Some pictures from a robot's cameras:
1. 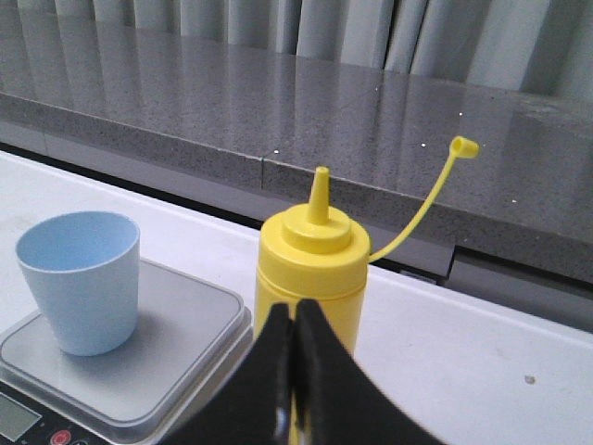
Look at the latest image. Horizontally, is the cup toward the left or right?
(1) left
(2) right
1
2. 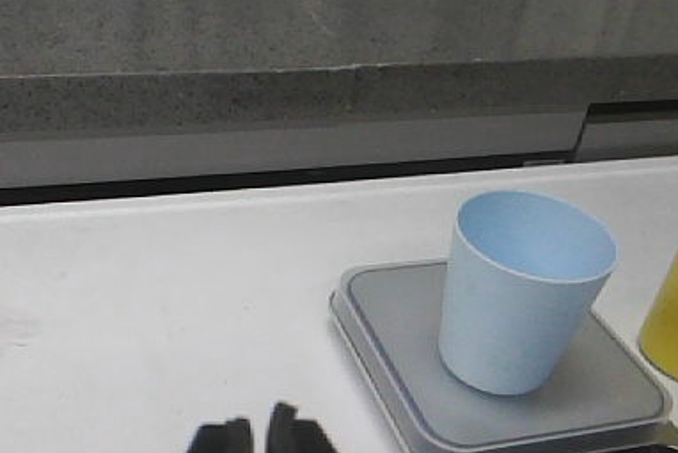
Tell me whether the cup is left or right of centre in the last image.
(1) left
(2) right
2
